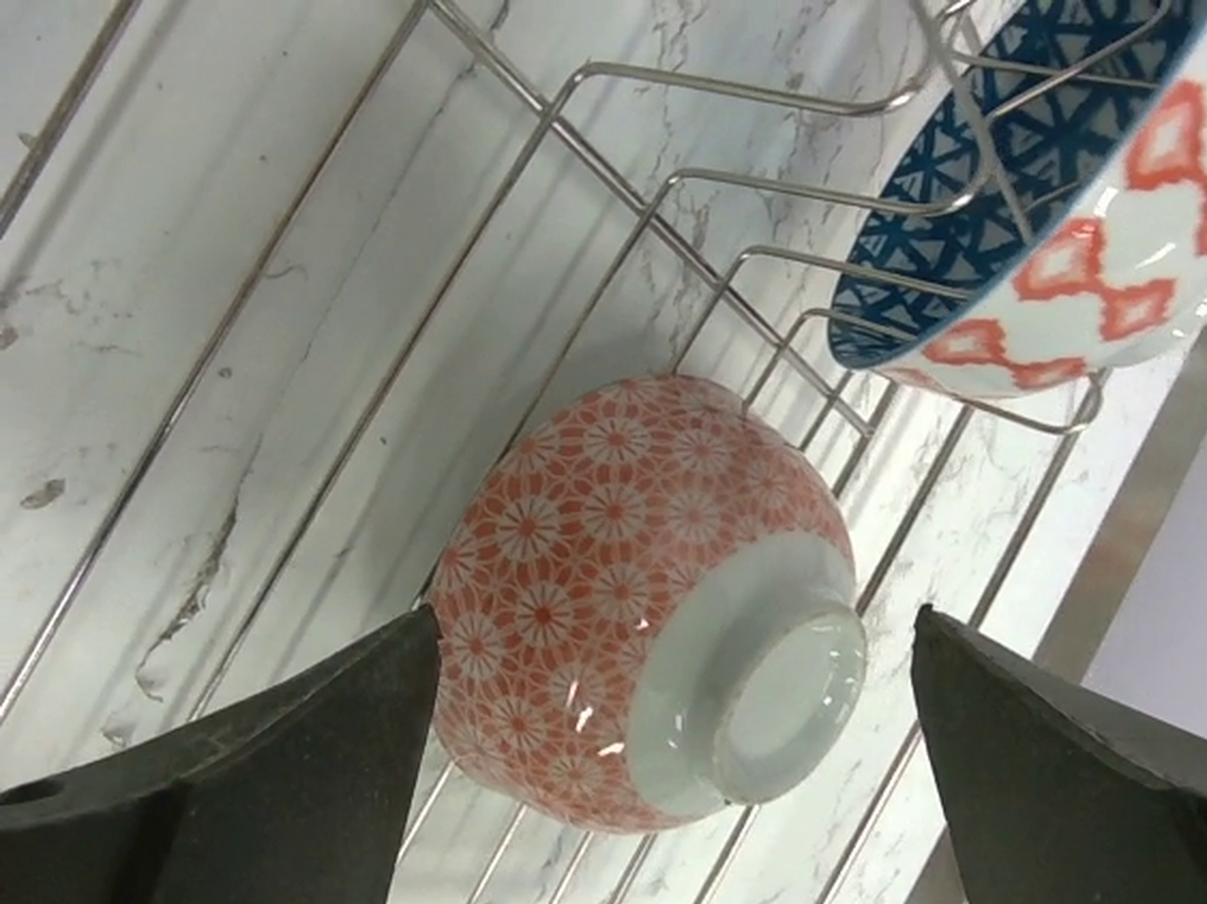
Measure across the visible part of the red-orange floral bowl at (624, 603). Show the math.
True span ~ 10.1 cm
Opposite edges: (639, 380), (654, 830)
Span in the image = sqrt((654 - 639)**2 + (830 - 380)**2) = 450 px
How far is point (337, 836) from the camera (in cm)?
10.6
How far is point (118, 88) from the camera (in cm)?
13.8
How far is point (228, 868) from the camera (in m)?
0.081
